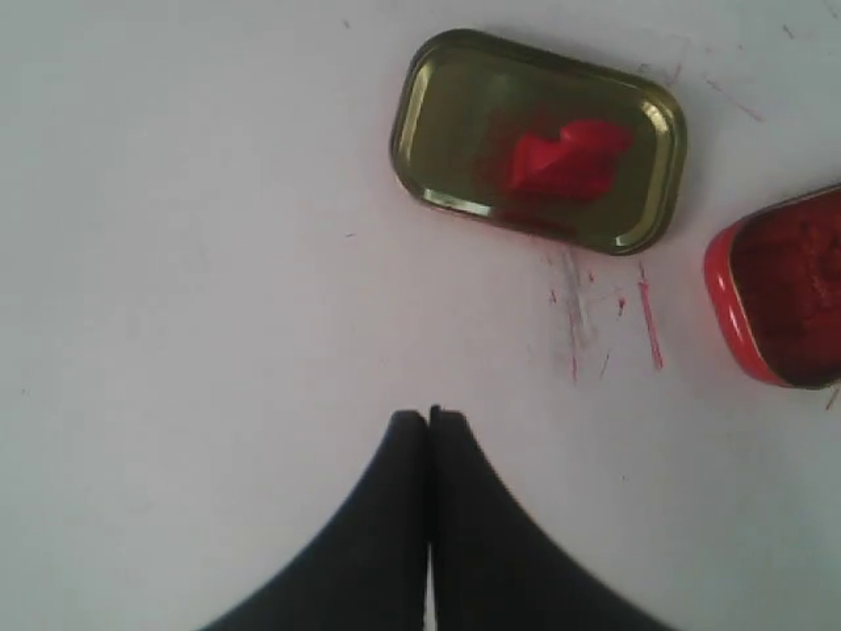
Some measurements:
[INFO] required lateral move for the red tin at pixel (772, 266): right
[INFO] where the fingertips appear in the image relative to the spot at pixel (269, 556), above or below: above
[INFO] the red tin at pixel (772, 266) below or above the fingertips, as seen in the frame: above
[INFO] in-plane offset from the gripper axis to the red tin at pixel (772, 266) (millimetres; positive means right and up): (162, -25)
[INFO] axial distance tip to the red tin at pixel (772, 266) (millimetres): 185
